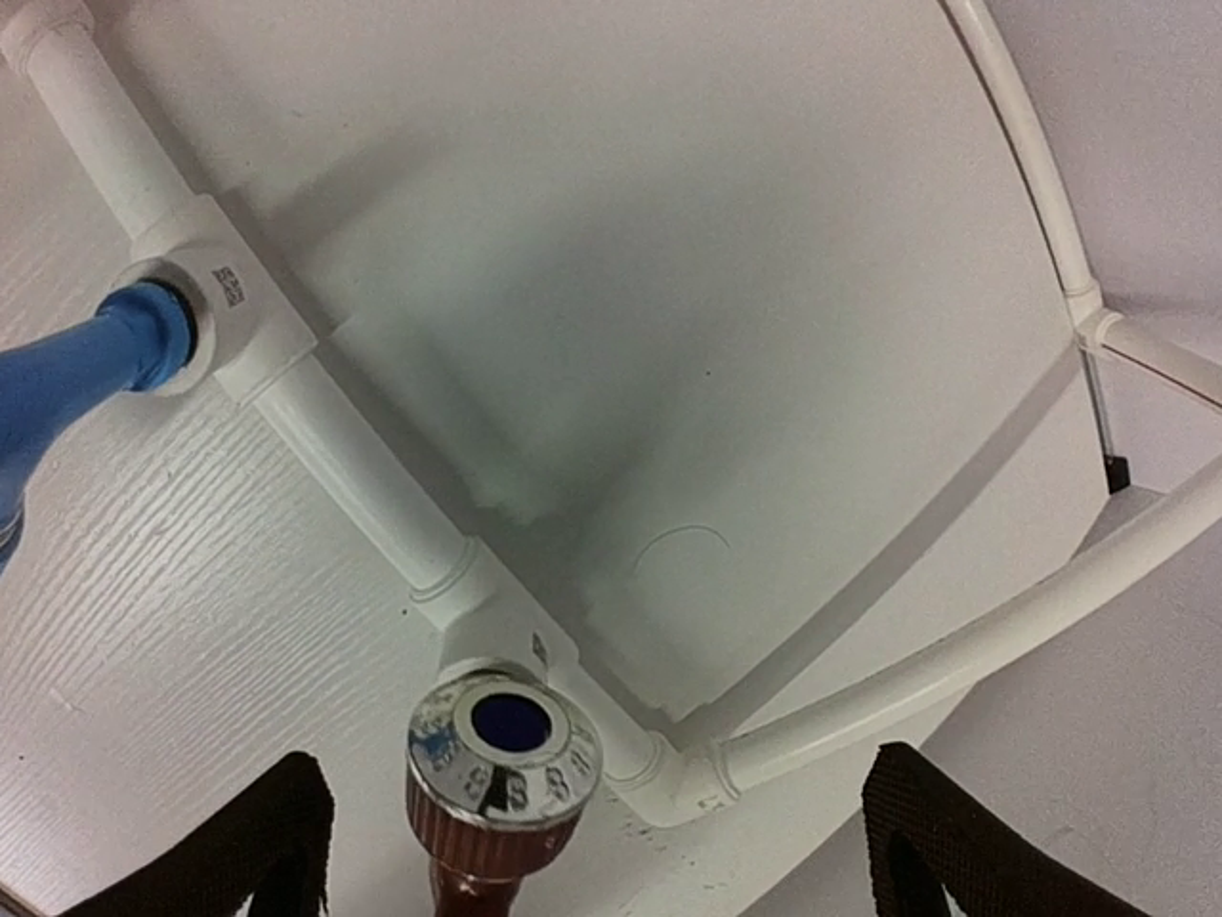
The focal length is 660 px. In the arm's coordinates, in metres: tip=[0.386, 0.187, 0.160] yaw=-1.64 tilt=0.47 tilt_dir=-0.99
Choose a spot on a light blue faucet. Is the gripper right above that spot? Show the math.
Light blue faucet: at (138, 342)
Going straight down, the gripper lands at: (454, 545)
Gap right in the image ≈ -0.082 m
Gap up in the image ≈ 0.072 m
Image right, in the arm's axes = (cos(yaw), sin(yaw)) = (cos(-1.64), sin(-1.64)) = (-0.069, -0.998)
Image up, in the arm's axes = (-sin(yaw), cos(yaw)) = (0.998, -0.069)
Move = gap right × image right + gap up × image up = -0.082 × (-0.069, -0.998) + 0.072 × (0.998, -0.069) = (0.078, 0.077) m
New position = tip + move = (0.386, 0.187) + (0.078, 0.077) = (0.464, 0.264) m
Distance to move = √(0.078² + 0.077²) = 0.110 m
Lined up (within 0.02 m)? 0.110 ≥ 0.02, so no
